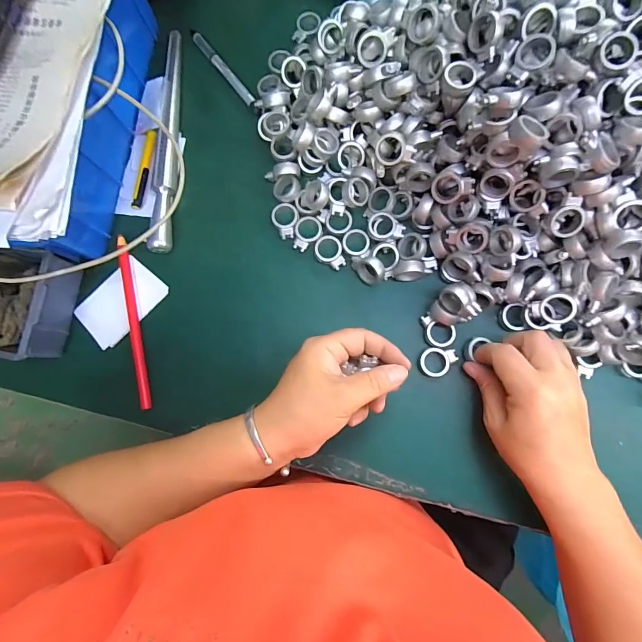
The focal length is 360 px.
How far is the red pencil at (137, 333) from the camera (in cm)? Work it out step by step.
Edges: (120, 235), (147, 410)
Actual span across the line of sight: about 16.9 cm
Span in the image = sqrt((147 - 120)^2 + (410 - 235)^2) = 177 px
Depth = focal length * actual span / span in the image = 360 * 16.9 / 177 = 34.4 cm
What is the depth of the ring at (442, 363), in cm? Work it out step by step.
Edges: (418, 359), (458, 359)
Actual span across the line of sight: about 3.6 cm
Span in the image = 458 - 418 = 40 px
Depth = focal length * actual span / span in the image = 360 * 3.6 / 40 = 32.4 cm
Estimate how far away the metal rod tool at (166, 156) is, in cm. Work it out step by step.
Edges: (177, 30), (159, 253)
Actual span across the line of sight: about 22.2 cm
Span in the image = sqrt((177 - 159)^2 + (253 - 30)^2) = 224 px
Depth = focal length * actual span / span in the image = 360 * 22.2 / 224 = 35.7 cm
